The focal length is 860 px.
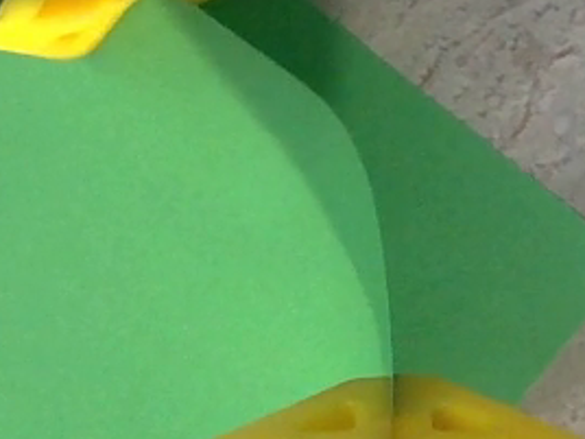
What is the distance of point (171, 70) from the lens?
13.8cm

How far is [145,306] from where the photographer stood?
0.148 metres

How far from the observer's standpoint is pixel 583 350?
0.420 ft

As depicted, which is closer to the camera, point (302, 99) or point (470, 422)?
point (470, 422)

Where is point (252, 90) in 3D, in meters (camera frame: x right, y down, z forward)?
(-0.006, -0.020, 0.134)

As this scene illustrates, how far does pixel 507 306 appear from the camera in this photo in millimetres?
132

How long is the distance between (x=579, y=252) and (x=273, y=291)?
48 mm

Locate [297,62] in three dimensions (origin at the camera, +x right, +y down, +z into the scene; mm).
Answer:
(1, -26, 142)

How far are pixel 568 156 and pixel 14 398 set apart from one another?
105 millimetres

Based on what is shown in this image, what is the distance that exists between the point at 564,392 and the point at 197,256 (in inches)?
2.39

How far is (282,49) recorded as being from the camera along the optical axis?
14.3 centimetres

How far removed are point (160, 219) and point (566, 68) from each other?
0.227 feet

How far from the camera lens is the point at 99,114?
5.70 inches

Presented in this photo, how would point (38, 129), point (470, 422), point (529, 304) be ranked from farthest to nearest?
point (38, 129) > point (529, 304) > point (470, 422)

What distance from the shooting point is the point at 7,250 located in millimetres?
158

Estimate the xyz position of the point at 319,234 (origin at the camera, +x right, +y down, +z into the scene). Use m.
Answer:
(0.004, 0.002, 0.135)

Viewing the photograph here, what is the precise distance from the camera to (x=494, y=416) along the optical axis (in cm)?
8.1

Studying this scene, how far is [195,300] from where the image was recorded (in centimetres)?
14.4

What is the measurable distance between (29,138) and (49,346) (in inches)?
1.42

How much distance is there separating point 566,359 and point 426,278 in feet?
0.079

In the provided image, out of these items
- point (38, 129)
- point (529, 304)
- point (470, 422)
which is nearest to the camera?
point (470, 422)

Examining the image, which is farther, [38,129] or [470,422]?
[38,129]
